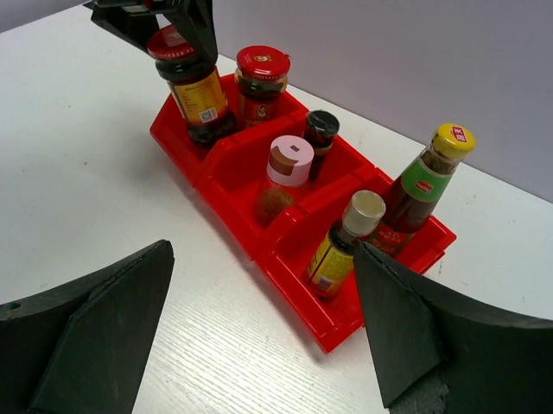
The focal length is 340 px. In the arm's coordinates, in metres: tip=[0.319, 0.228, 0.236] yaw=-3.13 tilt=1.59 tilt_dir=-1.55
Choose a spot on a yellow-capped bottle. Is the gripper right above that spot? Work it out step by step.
Yellow-capped bottle: at (411, 198)
Spot straight below the gripper: (238, 380)
Gap right in the image ~ 0.144 m
Gap up in the image ~ 0.130 m
Image right, in the arm's axes = (cos(yaw), sin(yaw)) = (cos(-3.13), sin(-3.13)) = (-1.000, -0.012)
Image up, in the arm's axes = (-sin(yaw), cos(yaw)) = (0.012, -1.000)
Move = gap right * image right + gap up * image up = 0.144 * (-1.000, -0.012) + 0.130 * (0.012, -1.000) = (-0.142, -0.132) m
Target = tip + move = (0.319, 0.228) + (-0.142, -0.132) = (0.177, 0.096) m
Distance to move = sqrt((-0.142)**2 + (-0.132)**2) = 0.194 m
Lined up (within 0.02 m)? 0.194 >= 0.02, so no
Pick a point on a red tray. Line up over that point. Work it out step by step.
Red tray: at (227, 174)
Spot straight below the gripper: (238, 380)
Gap right in the image ~ -0.034 m
Gap up in the image ~ 0.218 m
Image right, in the arm's axes = (cos(yaw), sin(yaw)) = (cos(-3.13), sin(-3.13)) = (-1.000, -0.012)
Image up, in the arm's axes = (-sin(yaw), cos(yaw)) = (0.012, -1.000)
Move = gap right * image right + gap up * image up = -0.034 * (-1.000, -0.012) + 0.218 * (0.012, -1.000) = (0.037, -0.218) m
Target = tip + move = (0.319, 0.228) + (0.037, -0.218) = (0.356, 0.010) m
Distance to move = sqrt(0.037**2 + (-0.218)**2) = 0.221 m
Lined up to begin with (within 0.02 m)? 0.221 >= 0.02, so no
